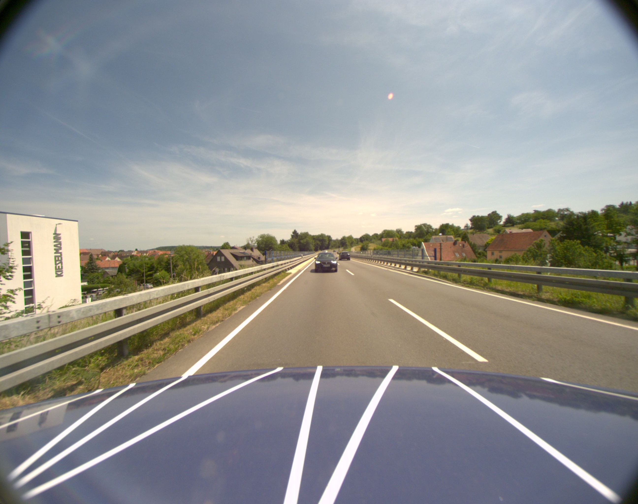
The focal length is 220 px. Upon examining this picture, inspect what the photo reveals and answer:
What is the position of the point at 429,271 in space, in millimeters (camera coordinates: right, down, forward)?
(6613, 1003, 13603)

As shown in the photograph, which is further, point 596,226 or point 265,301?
point 596,226

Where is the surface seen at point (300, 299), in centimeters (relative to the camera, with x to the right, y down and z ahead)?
(-69, 159, 792)

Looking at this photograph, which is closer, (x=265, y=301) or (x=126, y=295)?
(x=265, y=301)

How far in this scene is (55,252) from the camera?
115 feet

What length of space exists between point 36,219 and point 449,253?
87.7 metres

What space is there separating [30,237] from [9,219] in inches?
224

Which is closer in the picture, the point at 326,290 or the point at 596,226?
the point at 326,290

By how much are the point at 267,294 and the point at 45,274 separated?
1842 inches

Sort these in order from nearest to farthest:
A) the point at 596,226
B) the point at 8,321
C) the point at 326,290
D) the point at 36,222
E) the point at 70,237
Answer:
the point at 8,321
the point at 326,290
the point at 36,222
the point at 70,237
the point at 596,226

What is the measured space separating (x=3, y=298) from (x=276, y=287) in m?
7.40

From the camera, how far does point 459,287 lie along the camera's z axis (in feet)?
32.5

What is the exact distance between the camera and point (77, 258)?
38.3 m

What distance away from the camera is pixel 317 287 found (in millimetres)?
10560

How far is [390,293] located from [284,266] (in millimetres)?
7747

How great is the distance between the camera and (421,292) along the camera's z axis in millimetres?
9081

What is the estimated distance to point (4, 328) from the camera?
13.4 ft

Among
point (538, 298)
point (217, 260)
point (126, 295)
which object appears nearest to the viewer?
point (538, 298)

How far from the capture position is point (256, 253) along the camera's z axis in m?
73.8

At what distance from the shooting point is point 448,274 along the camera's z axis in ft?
37.7

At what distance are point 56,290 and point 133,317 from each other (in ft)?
163

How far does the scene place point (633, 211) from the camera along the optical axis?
6069 centimetres

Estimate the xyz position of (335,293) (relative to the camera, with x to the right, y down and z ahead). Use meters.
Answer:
(0.61, 1.60, 9.19)
